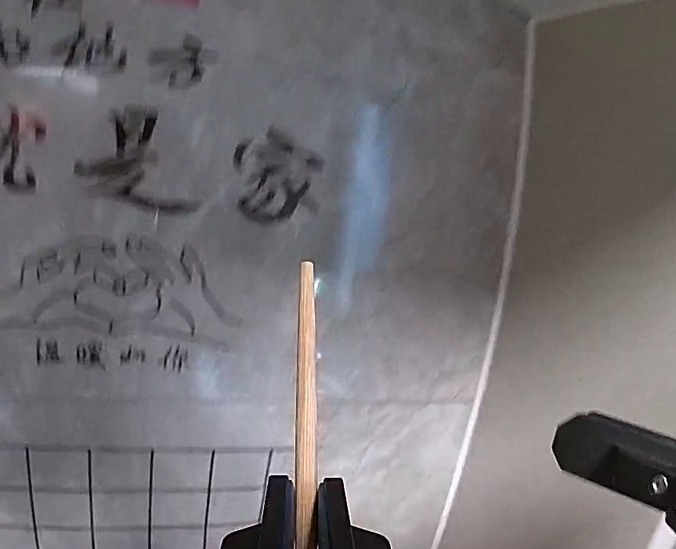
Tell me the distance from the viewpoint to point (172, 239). 0.265 m
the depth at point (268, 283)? 0.295 m
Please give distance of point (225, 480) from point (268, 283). 0.136 m
